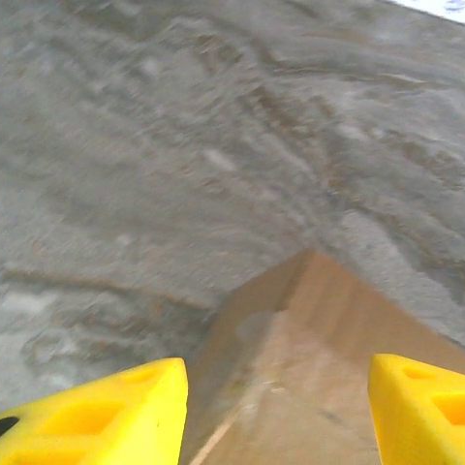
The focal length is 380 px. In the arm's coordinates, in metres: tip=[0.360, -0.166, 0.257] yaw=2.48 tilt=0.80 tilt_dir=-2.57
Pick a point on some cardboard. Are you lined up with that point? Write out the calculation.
Cardboard: at (279, 373)
Where the gripper would land, going straight down: (182, 357)
Gap right in the image ~ 0.025 m
Gap up in the image ~ -0.003 m
Image right, in the arm's axes = (cos(yaw), sin(yaw)) = (cos(2.48), sin(2.48)) = (-0.789, 0.614)
Image up, in the arm's axes = (-sin(yaw), cos(yaw)) = (-0.614, -0.789)
Move = gap right * image right + gap up * image up = 0.025 * (-0.789, 0.614) + (-0.003) * (-0.614, -0.789) = (-0.018, 0.018) m
Goal = tip + move = (0.360, -0.166) + (-0.018, 0.018) = (0.342, -0.148) m
Length of the move = sqrt((-0.018)**2 + 0.018**2) = 0.025 m
Lined up (within 0.02 m)? 0.025 >= 0.02, so no
